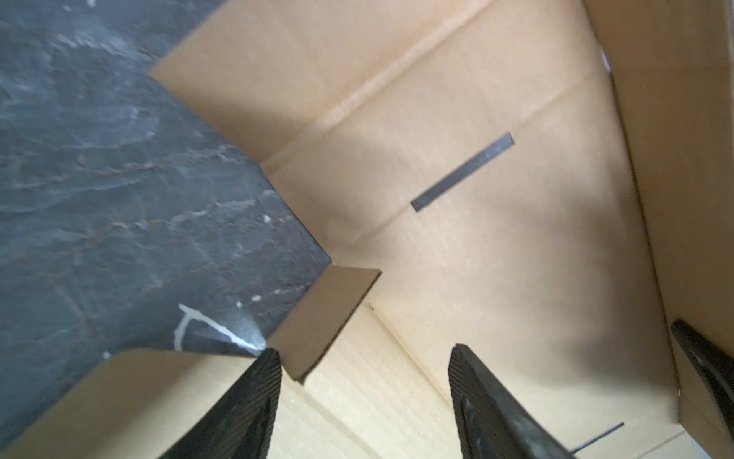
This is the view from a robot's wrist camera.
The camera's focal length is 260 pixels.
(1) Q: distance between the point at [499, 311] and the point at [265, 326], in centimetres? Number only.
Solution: 12.9
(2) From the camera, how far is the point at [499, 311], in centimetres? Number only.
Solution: 15.0
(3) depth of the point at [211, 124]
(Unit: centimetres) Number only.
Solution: 11.0
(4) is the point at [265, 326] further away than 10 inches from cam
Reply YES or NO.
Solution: NO.
